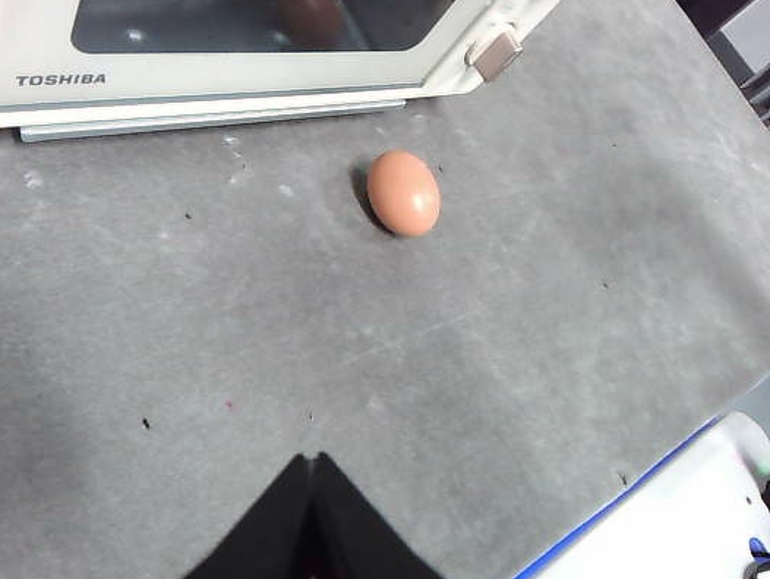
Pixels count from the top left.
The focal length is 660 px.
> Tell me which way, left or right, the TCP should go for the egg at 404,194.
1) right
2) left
1) right
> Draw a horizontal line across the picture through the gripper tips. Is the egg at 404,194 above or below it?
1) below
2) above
2) above
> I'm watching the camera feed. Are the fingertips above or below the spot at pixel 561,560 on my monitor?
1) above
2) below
1) above
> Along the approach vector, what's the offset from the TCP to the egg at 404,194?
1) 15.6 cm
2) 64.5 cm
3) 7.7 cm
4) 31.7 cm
4) 31.7 cm
